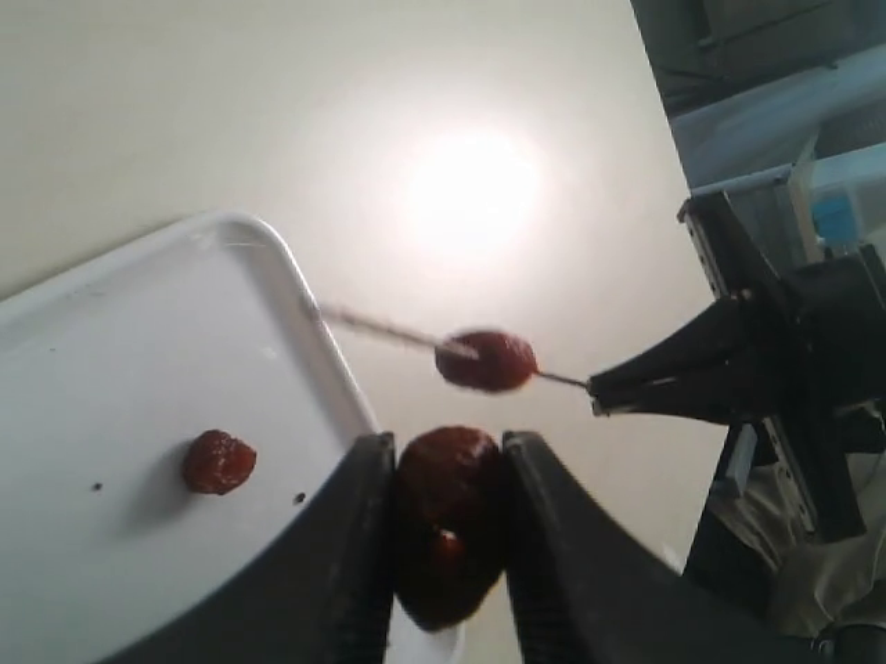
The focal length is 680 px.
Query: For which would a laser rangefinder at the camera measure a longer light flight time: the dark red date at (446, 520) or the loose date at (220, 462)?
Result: the loose date
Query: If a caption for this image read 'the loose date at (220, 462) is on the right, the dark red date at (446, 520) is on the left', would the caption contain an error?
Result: yes
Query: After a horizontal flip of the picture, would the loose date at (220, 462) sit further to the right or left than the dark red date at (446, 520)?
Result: right
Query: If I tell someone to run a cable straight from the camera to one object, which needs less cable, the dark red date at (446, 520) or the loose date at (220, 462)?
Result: the dark red date
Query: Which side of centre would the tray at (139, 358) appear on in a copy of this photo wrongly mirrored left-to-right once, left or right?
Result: right
